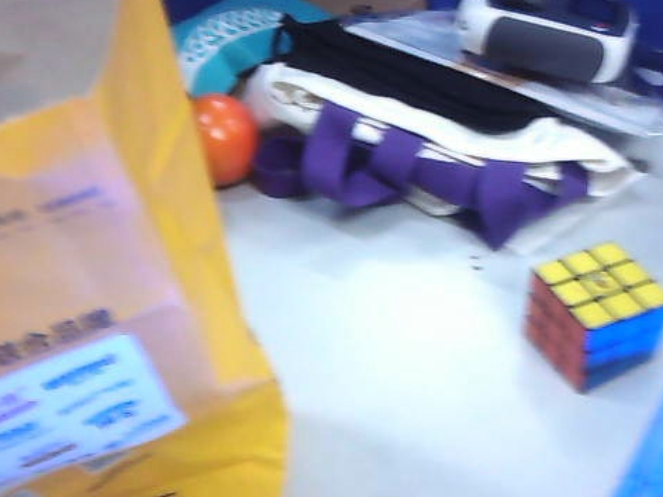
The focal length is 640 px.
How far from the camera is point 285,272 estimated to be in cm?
49.0

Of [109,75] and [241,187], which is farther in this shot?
[241,187]

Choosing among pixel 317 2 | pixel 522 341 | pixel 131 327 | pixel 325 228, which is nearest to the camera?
pixel 131 327

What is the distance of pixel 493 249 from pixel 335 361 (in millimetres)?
156

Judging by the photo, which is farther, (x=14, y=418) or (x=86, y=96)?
(x=14, y=418)

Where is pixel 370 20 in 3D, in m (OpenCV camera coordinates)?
(0.040, -0.232, 0.661)

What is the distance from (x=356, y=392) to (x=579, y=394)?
0.14 metres

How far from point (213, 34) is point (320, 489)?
467 millimetres

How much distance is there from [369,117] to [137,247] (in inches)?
14.20

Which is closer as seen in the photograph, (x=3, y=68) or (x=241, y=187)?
(x=3, y=68)

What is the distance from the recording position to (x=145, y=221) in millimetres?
168

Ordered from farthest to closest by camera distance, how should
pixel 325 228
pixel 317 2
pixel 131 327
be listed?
pixel 317 2 > pixel 325 228 > pixel 131 327

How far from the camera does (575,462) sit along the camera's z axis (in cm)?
35.0

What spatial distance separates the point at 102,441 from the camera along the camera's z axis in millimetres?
242

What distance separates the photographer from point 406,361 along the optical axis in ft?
1.36

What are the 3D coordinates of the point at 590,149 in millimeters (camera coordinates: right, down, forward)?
(199, -76, 492)

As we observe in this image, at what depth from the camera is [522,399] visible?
38.3cm

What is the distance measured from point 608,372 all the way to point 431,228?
0.595 ft

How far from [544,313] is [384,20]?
15.60 inches

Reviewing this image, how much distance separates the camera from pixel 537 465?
350 millimetres

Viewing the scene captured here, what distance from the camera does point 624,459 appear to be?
0.35 m

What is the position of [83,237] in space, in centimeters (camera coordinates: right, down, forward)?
(-6.2, -0.3, 16.3)

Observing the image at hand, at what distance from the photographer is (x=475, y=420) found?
376mm
